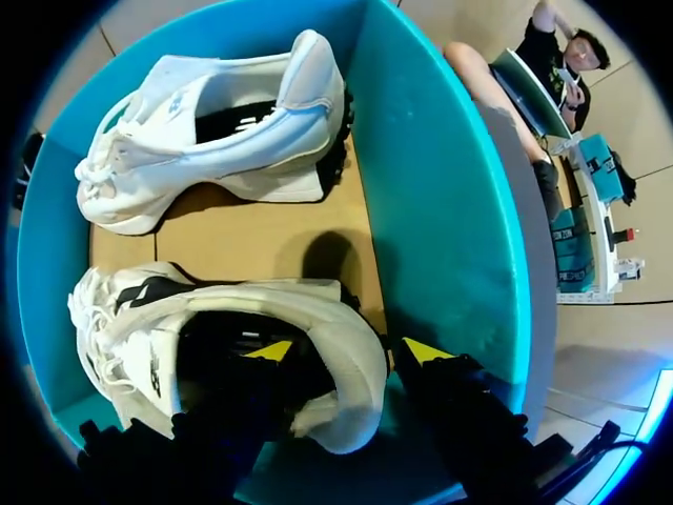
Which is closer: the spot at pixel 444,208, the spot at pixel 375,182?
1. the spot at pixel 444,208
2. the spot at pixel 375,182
1. the spot at pixel 444,208

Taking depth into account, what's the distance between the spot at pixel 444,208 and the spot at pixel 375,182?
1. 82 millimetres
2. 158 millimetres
1. 82 millimetres

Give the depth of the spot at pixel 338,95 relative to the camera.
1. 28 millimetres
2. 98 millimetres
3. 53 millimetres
2. 98 millimetres

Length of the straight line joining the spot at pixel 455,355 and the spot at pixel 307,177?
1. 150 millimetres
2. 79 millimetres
1. 150 millimetres

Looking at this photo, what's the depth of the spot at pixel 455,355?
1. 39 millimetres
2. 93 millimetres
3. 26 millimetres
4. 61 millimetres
2. 93 millimetres

